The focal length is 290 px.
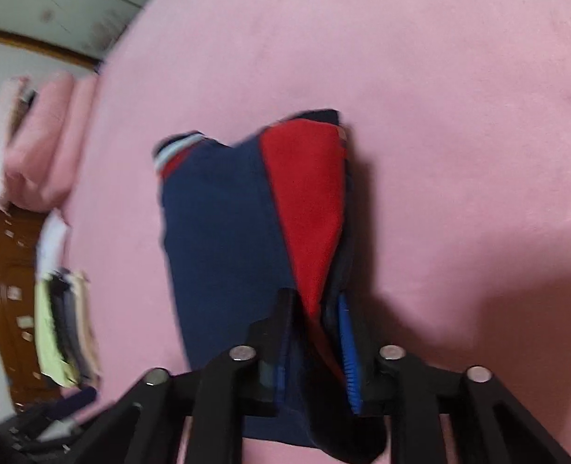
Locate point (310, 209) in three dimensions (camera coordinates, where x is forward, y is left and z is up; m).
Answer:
(0.140, -0.012, 0.011)

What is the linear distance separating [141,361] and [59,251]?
2.919 ft

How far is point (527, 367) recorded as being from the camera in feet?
0.305

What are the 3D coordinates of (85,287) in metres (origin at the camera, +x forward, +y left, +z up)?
(0.667, 0.582, -0.166)

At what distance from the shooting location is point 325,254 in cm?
13.1

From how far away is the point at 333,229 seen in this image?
0.135 m

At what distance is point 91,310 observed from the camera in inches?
24.51

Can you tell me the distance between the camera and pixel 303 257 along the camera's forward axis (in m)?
0.134

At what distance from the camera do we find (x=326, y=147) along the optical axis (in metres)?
0.142

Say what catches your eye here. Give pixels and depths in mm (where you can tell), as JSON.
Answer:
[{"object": "red panel", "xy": [307, 208], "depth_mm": 140}, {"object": "wooden cabinet", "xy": [9, 282]}, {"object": "folded garment", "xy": [218, 245]}]

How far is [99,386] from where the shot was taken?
1.935ft

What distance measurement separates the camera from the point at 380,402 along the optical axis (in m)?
0.068
